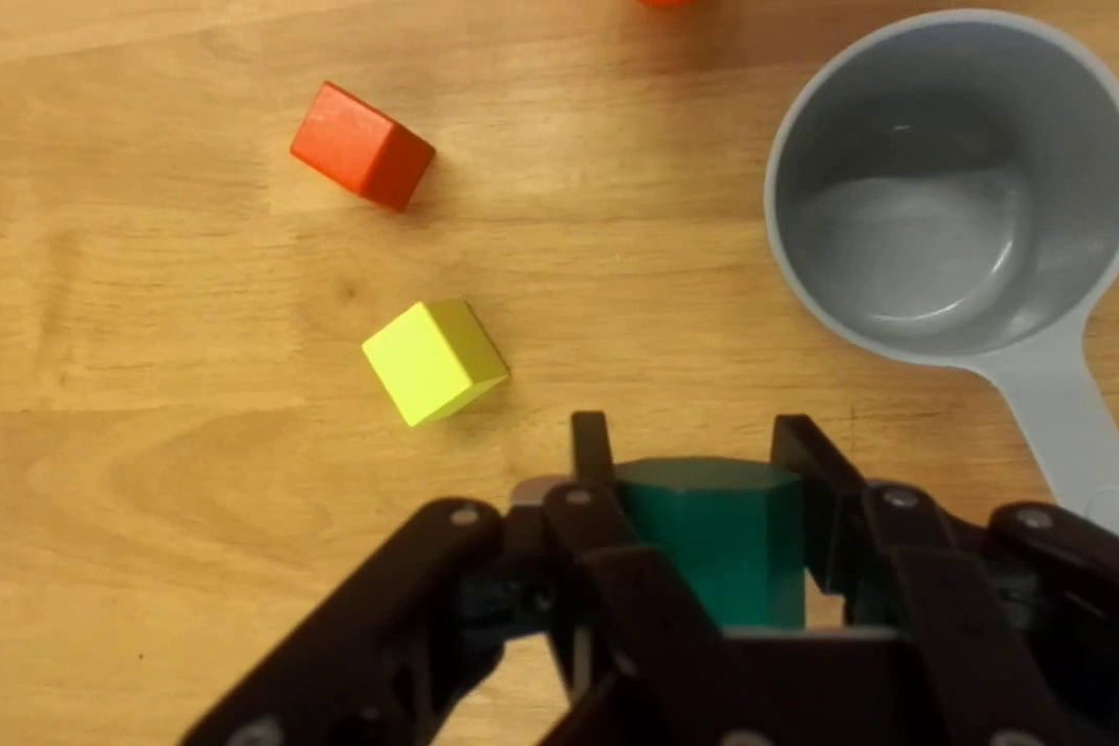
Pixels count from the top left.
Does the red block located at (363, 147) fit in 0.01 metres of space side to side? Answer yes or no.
No
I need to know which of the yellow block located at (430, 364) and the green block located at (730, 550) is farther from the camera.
The yellow block
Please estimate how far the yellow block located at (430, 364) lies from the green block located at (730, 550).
14.3 centimetres
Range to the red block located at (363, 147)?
25.5 centimetres
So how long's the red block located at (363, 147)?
4.4 centimetres
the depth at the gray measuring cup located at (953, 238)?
23.9 centimetres
